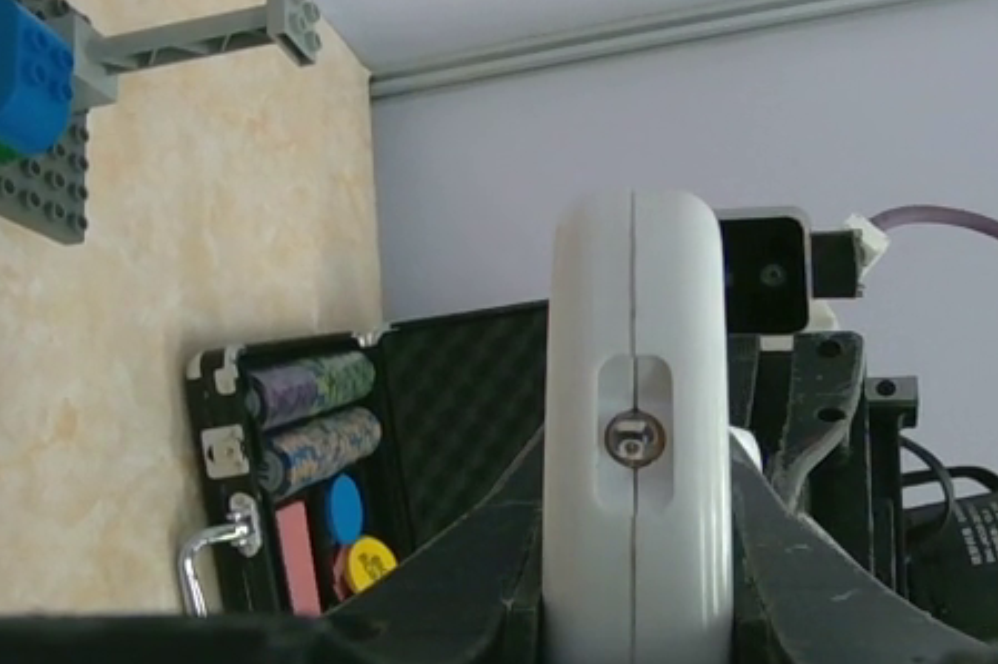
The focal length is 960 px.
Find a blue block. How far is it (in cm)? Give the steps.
Pixel: (23, 58)
Endpoints: (19, 151), (26, 11)
Size in pixels = √((26 - 19)² + (151 - 11)²) = 140 px
Real size ≈ 5.9 cm
Depth = focal length × real size / size in pixels = 960 × 5.9 / 140 = 40.5 cm
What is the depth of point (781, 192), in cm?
96.2
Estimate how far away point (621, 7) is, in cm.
98.3
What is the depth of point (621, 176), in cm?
98.9
